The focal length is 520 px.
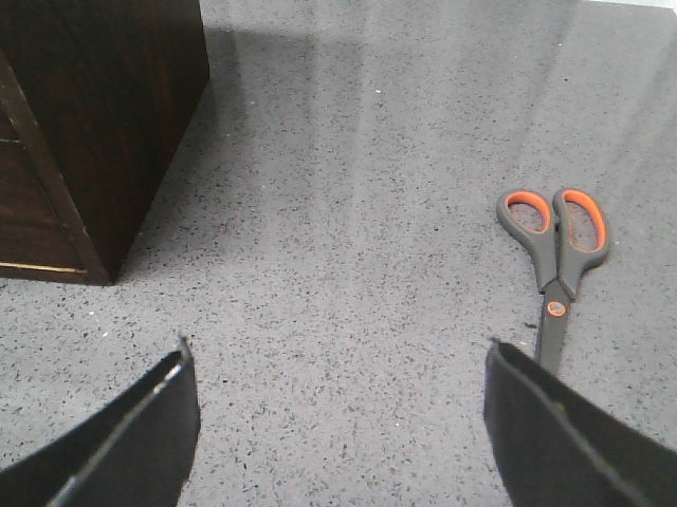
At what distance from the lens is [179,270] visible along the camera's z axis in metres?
0.339

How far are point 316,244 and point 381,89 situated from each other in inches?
8.04

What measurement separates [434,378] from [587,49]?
438 mm

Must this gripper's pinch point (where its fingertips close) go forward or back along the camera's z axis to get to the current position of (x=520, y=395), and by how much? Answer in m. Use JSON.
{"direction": "back", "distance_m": 0.022}

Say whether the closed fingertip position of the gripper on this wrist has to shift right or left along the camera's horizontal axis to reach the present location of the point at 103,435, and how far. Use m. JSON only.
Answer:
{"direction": "left", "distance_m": 0.037}

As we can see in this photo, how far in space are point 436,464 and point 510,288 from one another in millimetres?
128

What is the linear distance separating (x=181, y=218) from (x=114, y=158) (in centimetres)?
6.9

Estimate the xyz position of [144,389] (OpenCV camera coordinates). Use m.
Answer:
(-0.036, 0.026, 0.094)

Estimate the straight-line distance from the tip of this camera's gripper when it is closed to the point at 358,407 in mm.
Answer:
177

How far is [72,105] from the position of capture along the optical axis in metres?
0.261

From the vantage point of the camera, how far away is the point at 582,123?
0.468 meters

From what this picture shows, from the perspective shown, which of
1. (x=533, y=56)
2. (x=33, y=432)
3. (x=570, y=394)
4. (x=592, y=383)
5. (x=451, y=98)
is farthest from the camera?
(x=533, y=56)

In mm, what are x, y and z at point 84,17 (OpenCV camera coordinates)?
(-131, -114, 265)

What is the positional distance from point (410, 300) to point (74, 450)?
269mm

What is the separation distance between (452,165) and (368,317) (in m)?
0.165

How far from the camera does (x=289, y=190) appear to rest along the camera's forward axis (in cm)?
39.4

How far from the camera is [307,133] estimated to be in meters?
0.441

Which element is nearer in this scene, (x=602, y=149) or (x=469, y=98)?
(x=602, y=149)

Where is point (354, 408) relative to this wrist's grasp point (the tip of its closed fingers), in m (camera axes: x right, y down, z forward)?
(0.006, 0.059, 0.166)

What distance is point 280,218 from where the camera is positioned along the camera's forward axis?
1.230 ft

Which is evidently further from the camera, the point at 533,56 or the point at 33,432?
the point at 533,56

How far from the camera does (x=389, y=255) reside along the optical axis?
1.169 feet

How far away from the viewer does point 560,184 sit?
16.22 inches

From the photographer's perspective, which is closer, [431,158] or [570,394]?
[570,394]

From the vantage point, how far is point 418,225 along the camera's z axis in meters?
0.376

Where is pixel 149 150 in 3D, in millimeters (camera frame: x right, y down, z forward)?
(-135, -64, 363)

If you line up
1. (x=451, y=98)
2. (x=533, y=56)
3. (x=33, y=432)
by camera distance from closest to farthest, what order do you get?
(x=33, y=432)
(x=451, y=98)
(x=533, y=56)
